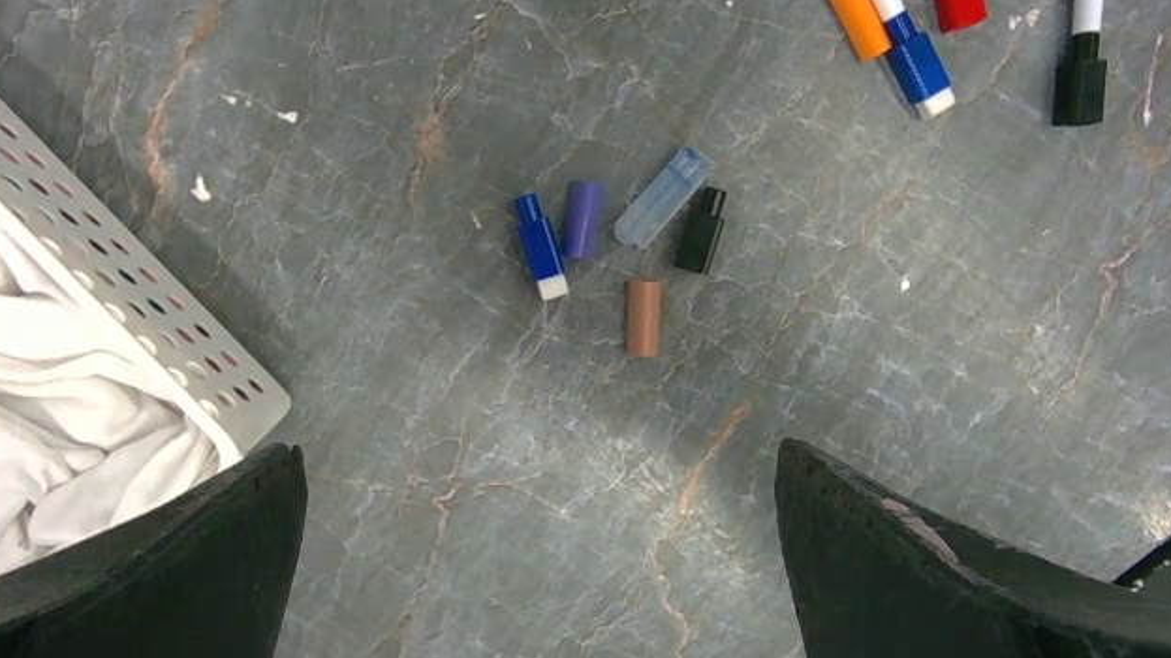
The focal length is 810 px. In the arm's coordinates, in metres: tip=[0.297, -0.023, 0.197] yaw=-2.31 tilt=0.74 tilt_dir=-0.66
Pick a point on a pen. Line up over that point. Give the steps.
Pen: pixel (912, 55)
Going straight down, the gripper lands at: (570, 338)
Error right in the image ≈ 0.127 m
Error up in the image ≈ 0.108 m
Image right, in the arm's axes = (cos(yaw), sin(yaw)) = (cos(-2.31), sin(-2.31)) = (-0.674, -0.739)
Image up, in the arm's axes = (-sin(yaw), cos(yaw)) = (0.739, -0.674)
Move = error right × image right + error up × image up = 0.127 × (-0.674, -0.739) + 0.108 × (0.739, -0.674) = (-0.006, -0.167) m
Target = tip + move = (0.297, -0.023) + (-0.006, -0.167) = (0.291, -0.190) m
Length of the move = √((-0.006)² + (-0.167)²) = 0.167 m
Lined up before the move (within 0.02 m)? 0.167 ≥ 0.02, so no
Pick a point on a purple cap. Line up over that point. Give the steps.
Purple cap: pixel (585, 192)
Going straight down, the gripper lands at: (570, 338)
Error right in the image ≈ 0.006 m
Error up in the image ≈ 0.058 m
Image right, in the arm's axes = (cos(yaw), sin(yaw)) = (cos(-2.31), sin(-2.31)) = (-0.674, -0.739)
Image up, in the arm's axes = (-sin(yaw), cos(yaw)) = (0.739, -0.674)
Move = error right × image right + error up × image up = 0.006 × (-0.674, -0.739) + 0.058 × (0.739, -0.674) = (0.039, -0.044) m
Target = tip + move = (0.297, -0.023) + (0.039, -0.044) = (0.336, -0.067) m
Length of the move = √(0.039² + (-0.044)²) = 0.059 m
Lined up before the move (within 0.02 m)? 0.059 ≥ 0.02, so no
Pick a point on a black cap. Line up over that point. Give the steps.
Black cap: pixel (1083, 70)
Going straight down, the gripper lands at: (570, 338)
Error right in the image ≈ 0.192 m
Error up in the image ≈ 0.103 m
Image right, in the arm's axes = (cos(yaw), sin(yaw)) = (cos(-2.31), sin(-2.31)) = (-0.674, -0.739)
Image up, in the arm's axes = (-sin(yaw), cos(yaw)) = (0.739, -0.674)
Move = error right × image right + error up × image up = 0.192 × (-0.674, -0.739) + 0.103 × (0.739, -0.674) = (-0.053, -0.211) m
Target = tip + move = (0.297, -0.023) + (-0.053, -0.211) = (0.244, -0.234) m
Length of the move = √((-0.053)² + (-0.211)²) = 0.218 m
Lined up before the move (within 0.02 m)? 0.218 ≥ 0.02, so no
